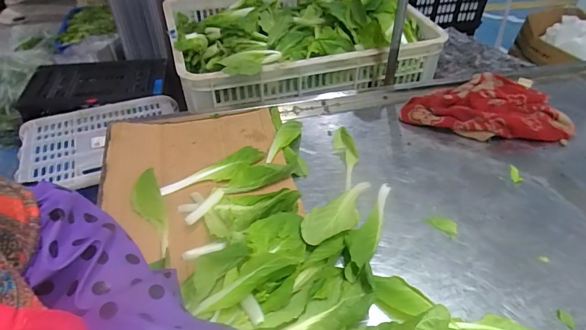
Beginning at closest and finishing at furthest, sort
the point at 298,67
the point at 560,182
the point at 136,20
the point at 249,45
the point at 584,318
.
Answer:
the point at 584,318
the point at 560,182
the point at 298,67
the point at 249,45
the point at 136,20

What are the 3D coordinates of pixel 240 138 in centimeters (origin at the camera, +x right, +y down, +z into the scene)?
(-9.3, -4.8, 71.6)

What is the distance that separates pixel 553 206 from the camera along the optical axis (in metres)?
0.602

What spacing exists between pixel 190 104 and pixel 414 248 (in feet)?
1.719

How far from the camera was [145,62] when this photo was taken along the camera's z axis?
1.219m

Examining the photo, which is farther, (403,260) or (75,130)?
(75,130)

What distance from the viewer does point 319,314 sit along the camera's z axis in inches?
18.49

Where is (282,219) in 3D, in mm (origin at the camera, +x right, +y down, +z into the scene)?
(-14, 77, 558)

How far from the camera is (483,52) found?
1.260 metres

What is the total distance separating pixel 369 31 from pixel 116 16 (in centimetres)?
93.4

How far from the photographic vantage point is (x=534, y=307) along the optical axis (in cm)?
48.2

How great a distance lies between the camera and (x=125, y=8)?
1355 millimetres

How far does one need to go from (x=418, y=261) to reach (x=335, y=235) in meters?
0.121

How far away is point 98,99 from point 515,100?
41.90 inches

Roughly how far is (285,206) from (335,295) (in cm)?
14.8

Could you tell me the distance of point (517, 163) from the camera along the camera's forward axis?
0.673 meters

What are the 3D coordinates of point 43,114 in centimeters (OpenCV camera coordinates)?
(-65.4, -13.1, 108.6)

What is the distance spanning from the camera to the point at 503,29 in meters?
2.469

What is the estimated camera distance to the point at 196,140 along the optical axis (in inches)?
27.96

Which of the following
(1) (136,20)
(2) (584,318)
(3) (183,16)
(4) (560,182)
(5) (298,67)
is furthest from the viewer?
(1) (136,20)

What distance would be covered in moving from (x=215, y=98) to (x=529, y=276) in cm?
62.4

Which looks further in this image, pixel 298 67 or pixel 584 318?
pixel 298 67

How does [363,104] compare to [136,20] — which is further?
[136,20]
